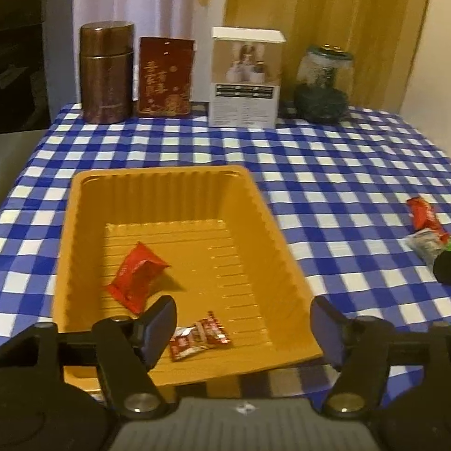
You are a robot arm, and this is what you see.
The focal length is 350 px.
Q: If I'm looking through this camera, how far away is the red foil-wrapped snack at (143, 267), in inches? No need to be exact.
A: about 13 in
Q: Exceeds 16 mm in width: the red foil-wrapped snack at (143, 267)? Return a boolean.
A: true
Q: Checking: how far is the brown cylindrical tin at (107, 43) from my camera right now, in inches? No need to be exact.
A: about 22 in
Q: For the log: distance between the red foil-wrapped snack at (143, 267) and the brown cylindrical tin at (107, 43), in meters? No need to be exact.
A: about 0.46 m
